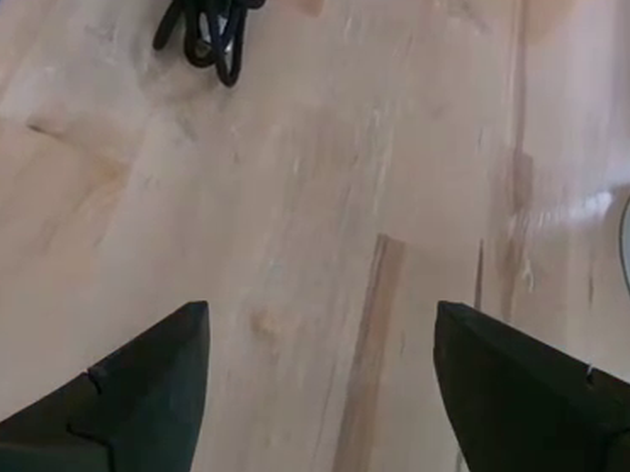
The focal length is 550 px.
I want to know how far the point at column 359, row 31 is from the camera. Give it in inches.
about 8.9 in

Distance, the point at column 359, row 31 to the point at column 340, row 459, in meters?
about 0.162 m

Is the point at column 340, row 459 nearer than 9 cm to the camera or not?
no

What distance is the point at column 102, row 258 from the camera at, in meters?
about 0.157 m

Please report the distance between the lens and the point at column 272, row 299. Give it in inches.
about 6.9 in

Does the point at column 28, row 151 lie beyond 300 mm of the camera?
no

